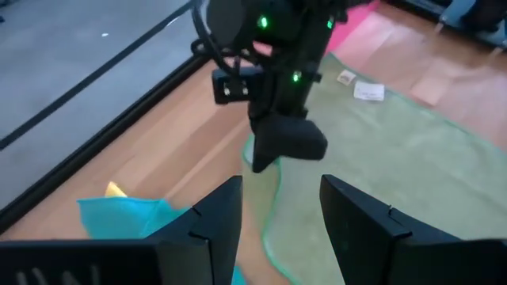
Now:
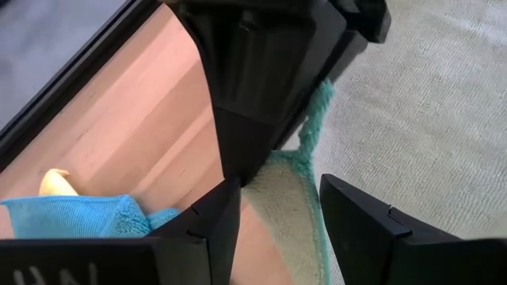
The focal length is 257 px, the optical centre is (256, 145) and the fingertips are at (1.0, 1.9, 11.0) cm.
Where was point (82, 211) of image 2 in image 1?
[133, 208]
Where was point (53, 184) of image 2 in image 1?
[113, 190]
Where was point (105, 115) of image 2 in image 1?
[146, 147]
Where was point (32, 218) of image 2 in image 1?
[98, 211]
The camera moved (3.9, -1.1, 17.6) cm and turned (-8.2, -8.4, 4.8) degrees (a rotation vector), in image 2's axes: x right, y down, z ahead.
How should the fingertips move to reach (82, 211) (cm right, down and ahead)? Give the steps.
In image 1: (133, 208)
Lens distortion: small
Corrected for the turn = (133, 208) rotated by (8.2, 8.4, -4.8) degrees = (183, 175)
Parallax in x = 183 − 82 = 101 px
Pixels from centre = 183 − 256 = -73 px
Depth = (focal length × move right − pixels from centre × move ahead) ÷ parallax = (257 × 3.9 − (-73) × 17.6) ÷ 101 = (1002.3 − (-1284.8)) ÷ 101 = 2287.1 ÷ 101 = 22.6 cm
Right of the camera = (x − centre x) × depth ÷ focal length = (82 − 256) × 22.6 ÷ 257 = -15.3 cm
Down from the camera = (y − centre y) × depth ÷ focal length = (211 − 145) × 22.6 ÷ 257 = 5.8 cm
From the fingertips = (right, down, depth) − fingertips = (-15.3, 5.8, 22.6) − (1.0, 1.9, 11.0) = (-16.3, 3.9, 11.6) cm
Would closing now pinch that exact spot? no
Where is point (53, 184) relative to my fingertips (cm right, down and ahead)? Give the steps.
In image 1: (113, 190)
Lens distortion: small
Corrected for the turn = (113, 190) rotated by (8.2, 8.4, -4.8) degrees = (163, 160)
Parallax in x = 163 − 53 = 110 px
Pixels from centre = 163 − 256 = -93 px
Depth = (focal length × move right − pixels from centre × move ahead) ÷ parallax = (257 × 3.9 − (-93) × 17.6) ÷ 110 = (1002.3 − (-1636.8)) ÷ 110 = 2639.1 ÷ 110 = 24.0 cm
Right of the camera ≈ -19.2 cm
Down from the camera ≈ 3.7 cm
From the fingertips = (right, down, depth) − fingertips = (-19.2, 3.7, 24.0) − (1.0, 1.9, 11.0) = (-20.2, 1.8, 13.0) cm
Would closing now pinch that exact spot? no
